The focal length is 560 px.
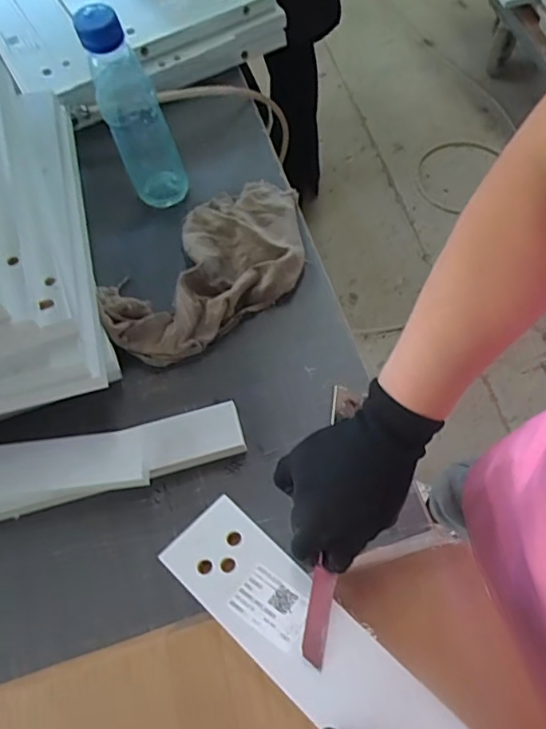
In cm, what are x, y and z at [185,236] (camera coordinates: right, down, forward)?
(-9.0, -13.4, 67.4)

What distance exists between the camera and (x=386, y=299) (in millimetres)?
1449

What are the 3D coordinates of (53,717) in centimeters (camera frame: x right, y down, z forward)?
(-15.5, 25.4, 39.1)

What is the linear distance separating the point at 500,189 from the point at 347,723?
35.3 centimetres

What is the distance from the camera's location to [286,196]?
0.697 m

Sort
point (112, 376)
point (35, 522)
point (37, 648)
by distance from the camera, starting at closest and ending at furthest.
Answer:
point (37, 648)
point (35, 522)
point (112, 376)

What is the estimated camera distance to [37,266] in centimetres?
52.9

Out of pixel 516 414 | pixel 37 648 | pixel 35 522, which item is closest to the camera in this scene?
pixel 37 648

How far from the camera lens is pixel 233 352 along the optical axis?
1.998ft

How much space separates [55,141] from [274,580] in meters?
0.513

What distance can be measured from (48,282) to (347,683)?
403 millimetres

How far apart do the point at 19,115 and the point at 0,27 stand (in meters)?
0.284

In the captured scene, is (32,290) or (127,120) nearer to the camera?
(32,290)

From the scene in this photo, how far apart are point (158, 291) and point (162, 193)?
0.414ft

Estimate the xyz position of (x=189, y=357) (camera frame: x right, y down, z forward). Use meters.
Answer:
(-0.081, -0.001, 0.607)

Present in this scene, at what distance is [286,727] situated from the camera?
37.2cm

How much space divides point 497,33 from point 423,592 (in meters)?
1.737

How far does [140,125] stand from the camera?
0.655 meters

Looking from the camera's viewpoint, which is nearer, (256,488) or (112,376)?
(256,488)

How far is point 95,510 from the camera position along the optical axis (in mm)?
536

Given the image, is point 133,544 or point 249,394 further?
point 249,394

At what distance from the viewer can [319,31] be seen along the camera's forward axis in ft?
4.390

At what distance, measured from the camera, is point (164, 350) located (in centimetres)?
60.5
